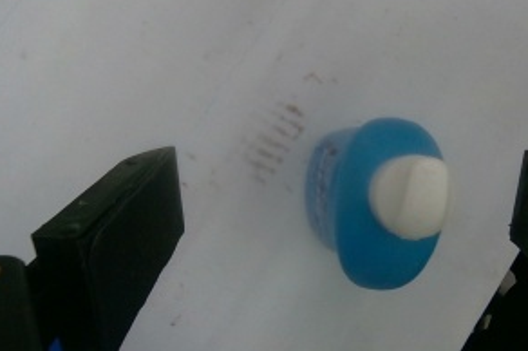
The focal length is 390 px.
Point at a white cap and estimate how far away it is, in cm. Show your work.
Position in the image: (411, 180)
Edge pixels: (409, 156), (409, 237)
Span in pixels = 237 − 156 = 81 px
True span ≈ 3.1 cm
Depth = focal length × true span ÷ span in pixels = 390 × 3.1 ÷ 81 = 14.9 cm
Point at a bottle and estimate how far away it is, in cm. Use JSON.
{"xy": [378, 196], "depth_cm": 15.3}
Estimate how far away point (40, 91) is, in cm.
32.2
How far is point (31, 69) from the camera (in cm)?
32.2
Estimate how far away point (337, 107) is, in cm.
34.3
